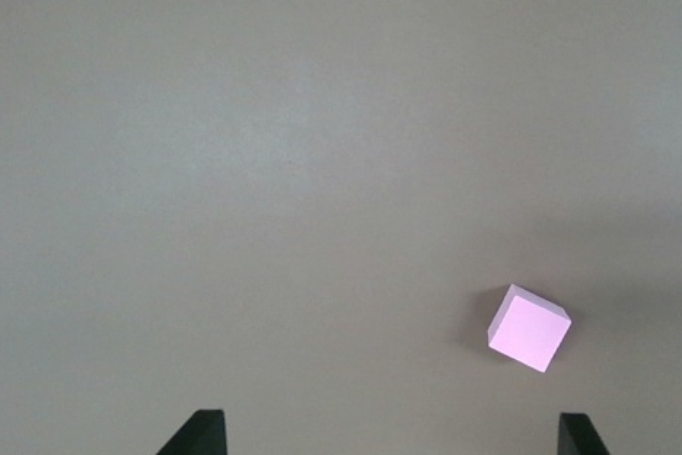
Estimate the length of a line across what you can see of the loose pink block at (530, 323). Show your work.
Actual size ≈ 7.0 cm
Edge pixels: (513, 359), (543, 298)
Size in pixels = sqrt((543 - 513)^2 + (359 - 298)^2) = 68 px
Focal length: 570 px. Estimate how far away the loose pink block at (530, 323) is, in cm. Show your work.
Depth = focal length * actual size / size in pixels = 570 * 7.0 / 68 = 58.7 cm
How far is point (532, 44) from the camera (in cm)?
59.8
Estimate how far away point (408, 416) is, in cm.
64.5
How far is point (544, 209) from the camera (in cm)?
61.5
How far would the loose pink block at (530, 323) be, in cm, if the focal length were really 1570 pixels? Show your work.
Depth = focal length * actual size / size in pixels = 1570 * 7.0 / 68 = 161.6 cm
